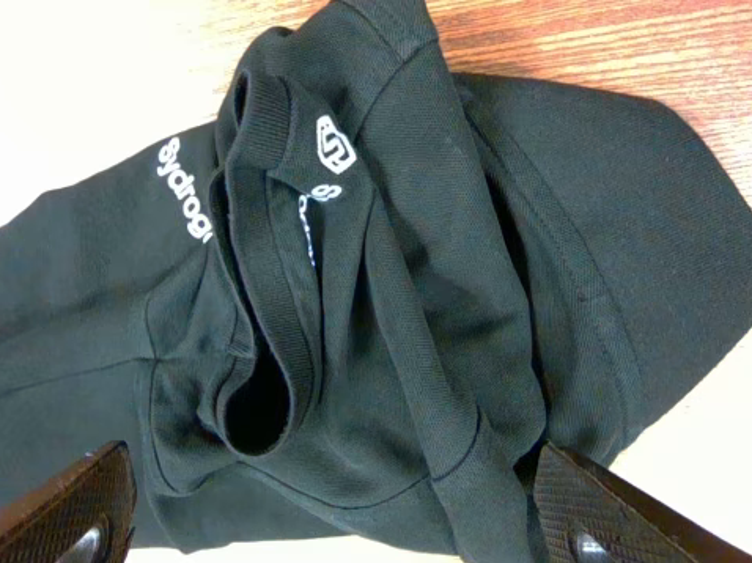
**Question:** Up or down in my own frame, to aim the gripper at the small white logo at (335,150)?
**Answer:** Up.

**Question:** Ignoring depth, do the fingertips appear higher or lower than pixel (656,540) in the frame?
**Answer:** Higher.

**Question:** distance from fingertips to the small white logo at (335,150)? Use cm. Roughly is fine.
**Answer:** 11 centimeters.

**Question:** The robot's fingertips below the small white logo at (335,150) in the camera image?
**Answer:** Yes.

